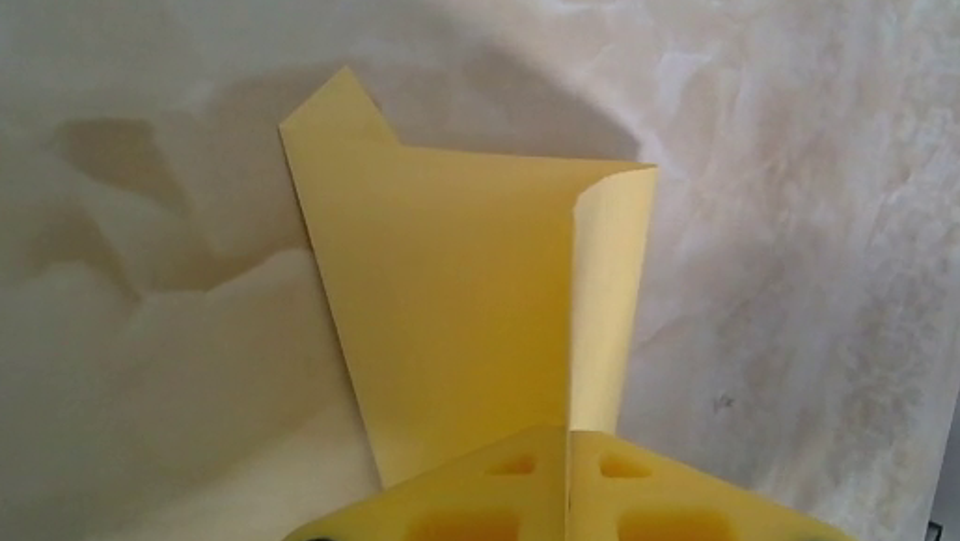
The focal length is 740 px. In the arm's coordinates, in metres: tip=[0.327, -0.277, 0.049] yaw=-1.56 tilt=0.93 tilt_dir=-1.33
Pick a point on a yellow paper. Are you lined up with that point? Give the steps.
Yellow paper: pixel (483, 275)
Spot straight below the gripper: (443, 404)
Gap right in the picture ≈ 0.005 m
Gap up in the picture ≈ 0.020 m
Picture right, in the arm's axes = (cos(yaw), sin(yaw)) = (cos(-1.56), sin(-1.56)) = (0.011, -1.000)
Picture up, in the arm's axes = (-sin(yaw), cos(yaw)) = (1.000, 0.011)
Move = gap right × picture right + gap up × picture up = 0.005 × (0.011, -1.000) + 0.020 × (1.000, 0.011) = (0.020, -0.005) m
New position = tip + move = (0.327, -0.277) + (0.020, -0.005) = (0.347, -0.282) m
Distance to move = √(0.020² + (-0.005)²) = 0.021 m
Lined up (within 0.02 m)? 0.021 ≥ 0.02, so no
